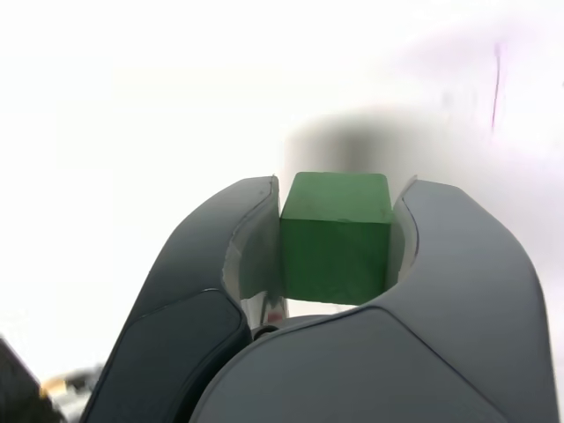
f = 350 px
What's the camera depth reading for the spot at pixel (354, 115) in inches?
From the lens, the spot at pixel (354, 115) is about 10.9 inches away.
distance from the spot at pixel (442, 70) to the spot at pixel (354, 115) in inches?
The vector from the spot at pixel (442, 70) to the spot at pixel (354, 115) has a length of 2.8 inches.
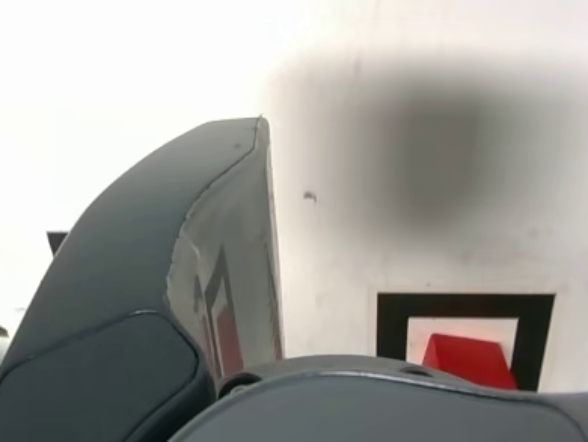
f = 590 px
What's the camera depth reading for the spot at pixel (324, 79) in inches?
From the lens, the spot at pixel (324, 79) is about 11.1 inches away.
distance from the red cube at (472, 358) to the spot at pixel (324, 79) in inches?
The vector from the red cube at (472, 358) to the spot at pixel (324, 79) has a length of 7.1 inches.
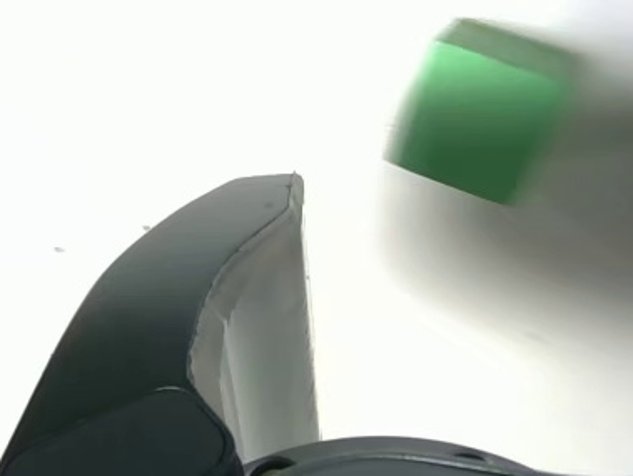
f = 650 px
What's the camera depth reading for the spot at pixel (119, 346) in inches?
From the lens, the spot at pixel (119, 346) is about 3.2 inches away.
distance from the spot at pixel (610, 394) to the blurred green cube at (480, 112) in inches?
The vector from the spot at pixel (610, 394) to the blurred green cube at (480, 112) has a length of 5.5 inches.
